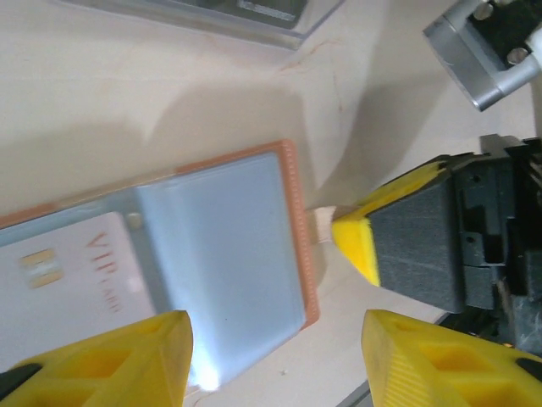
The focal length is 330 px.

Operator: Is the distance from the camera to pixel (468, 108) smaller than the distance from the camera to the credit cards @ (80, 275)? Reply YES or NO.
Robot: NO
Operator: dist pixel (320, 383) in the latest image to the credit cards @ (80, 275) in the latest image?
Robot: 16.4 centimeters
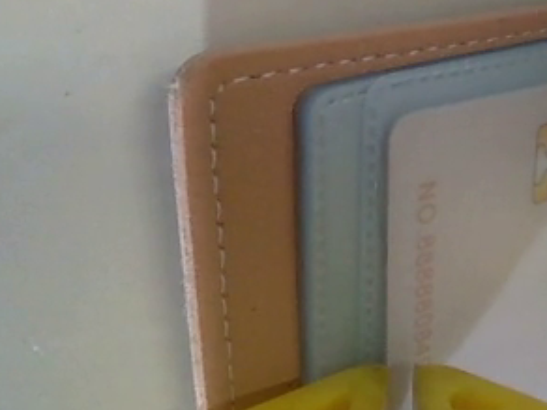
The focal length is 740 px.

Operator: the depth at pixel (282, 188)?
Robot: 8.2 centimeters
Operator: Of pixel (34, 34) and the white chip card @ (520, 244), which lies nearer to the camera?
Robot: pixel (34, 34)
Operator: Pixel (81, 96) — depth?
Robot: 7.3 centimeters
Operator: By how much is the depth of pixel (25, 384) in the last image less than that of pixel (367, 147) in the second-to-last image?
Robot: 11.9 centimeters
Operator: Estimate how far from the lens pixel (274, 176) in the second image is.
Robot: 8.1 centimeters
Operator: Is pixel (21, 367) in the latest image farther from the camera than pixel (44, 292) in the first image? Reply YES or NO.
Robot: NO
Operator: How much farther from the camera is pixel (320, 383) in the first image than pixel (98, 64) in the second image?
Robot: 13.8 centimeters
